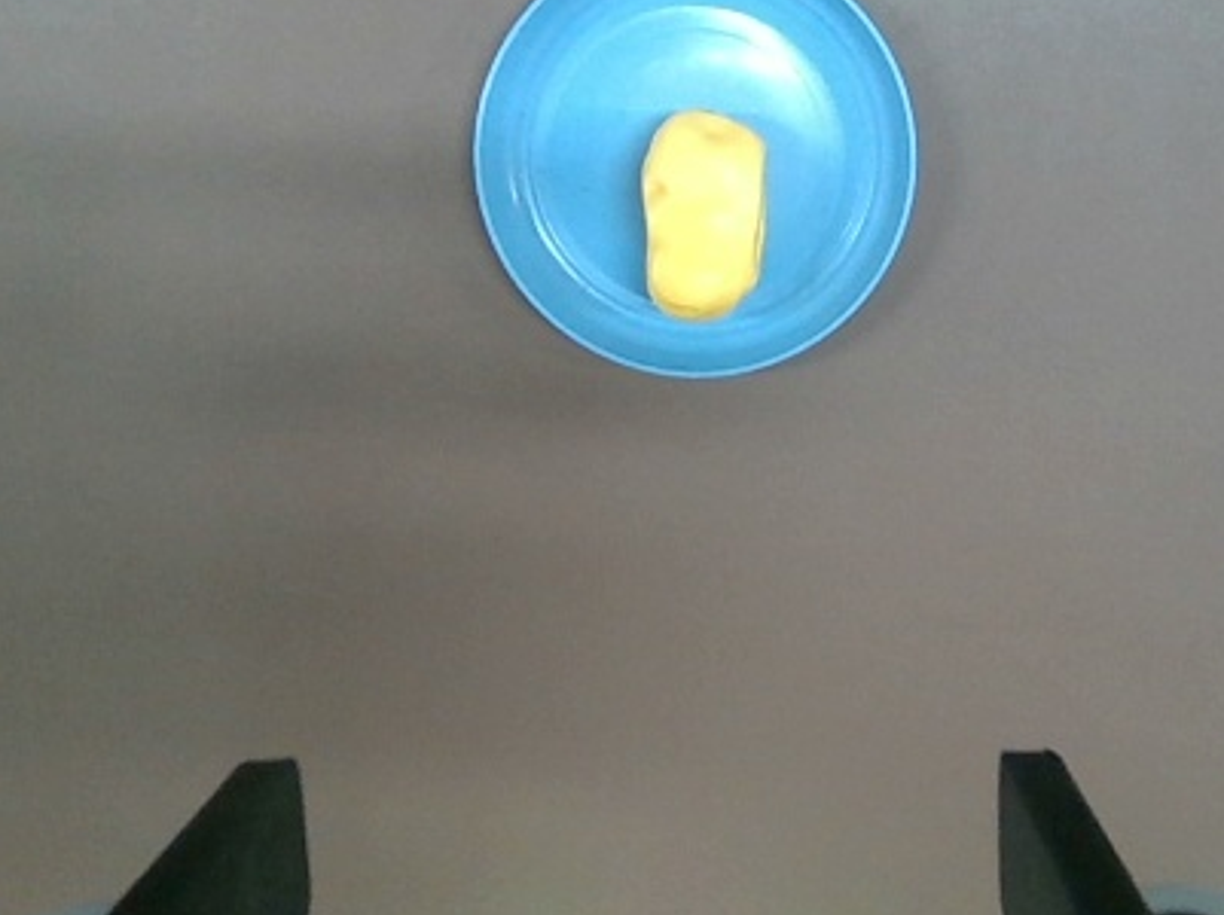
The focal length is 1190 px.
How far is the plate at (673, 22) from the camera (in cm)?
53.3
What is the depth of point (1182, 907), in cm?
64.4
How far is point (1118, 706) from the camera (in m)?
0.61
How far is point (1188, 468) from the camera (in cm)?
57.8
